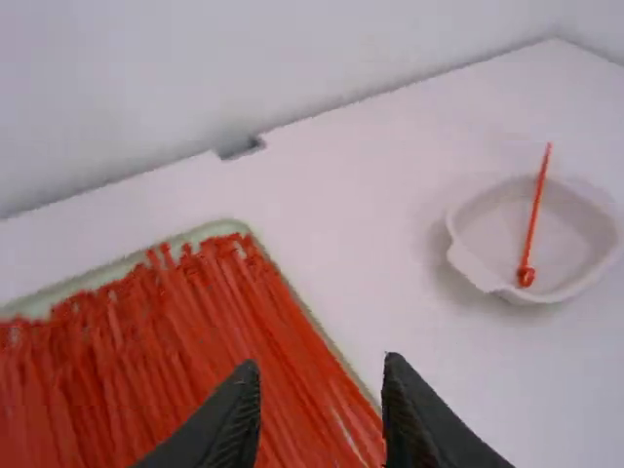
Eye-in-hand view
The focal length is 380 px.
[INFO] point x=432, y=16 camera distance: 60.2 centimetres
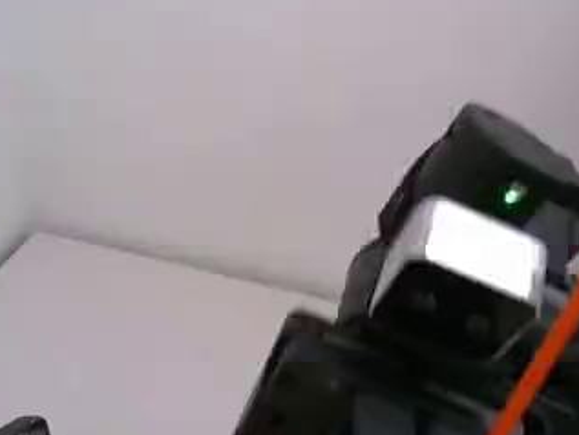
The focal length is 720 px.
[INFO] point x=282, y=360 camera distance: 23.7 centimetres
